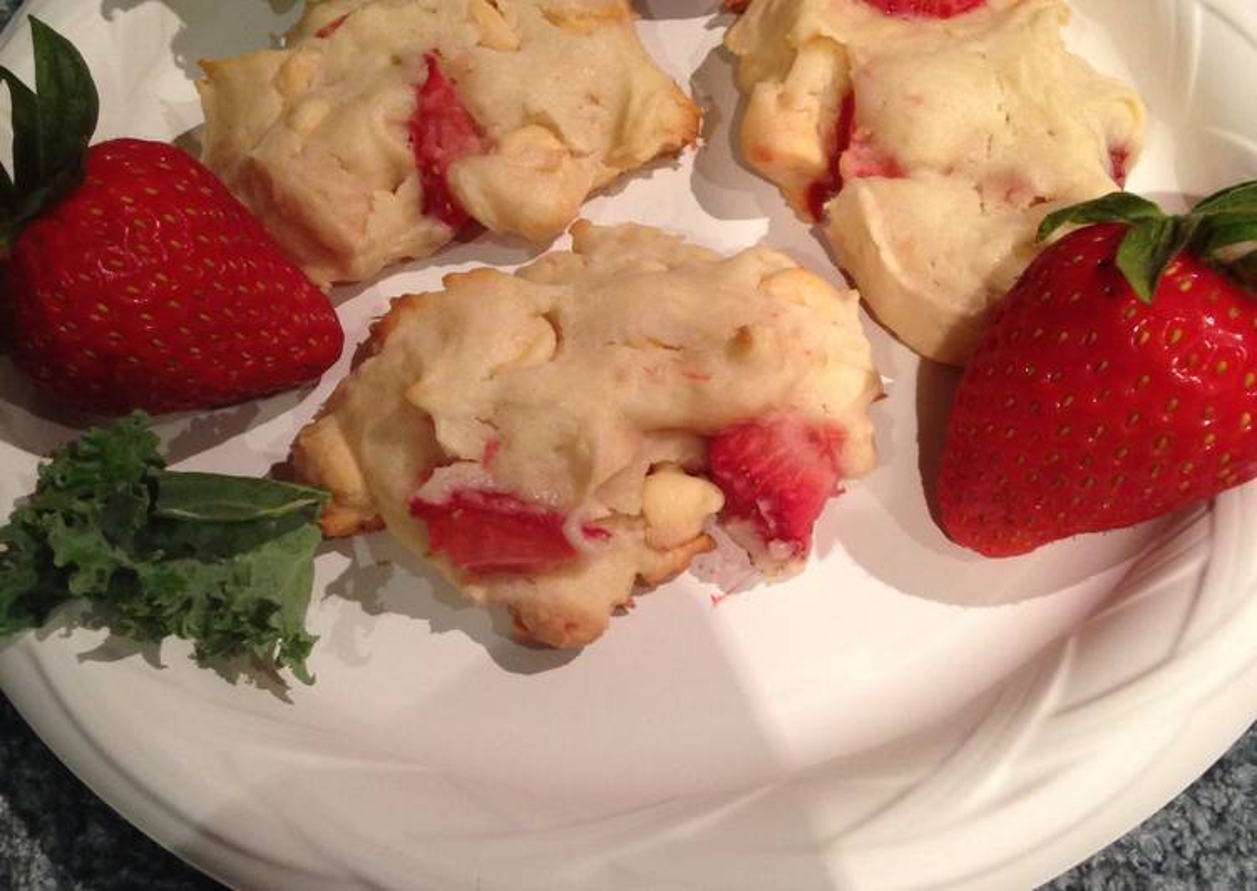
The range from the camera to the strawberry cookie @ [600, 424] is 203 mm.
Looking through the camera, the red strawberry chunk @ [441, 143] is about 226 mm away.
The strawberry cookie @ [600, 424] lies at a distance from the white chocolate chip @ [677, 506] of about 14 mm.
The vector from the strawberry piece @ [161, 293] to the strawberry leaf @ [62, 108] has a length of 24 mm.
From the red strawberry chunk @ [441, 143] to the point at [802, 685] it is 83 mm.
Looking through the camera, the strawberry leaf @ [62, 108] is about 197 mm away.
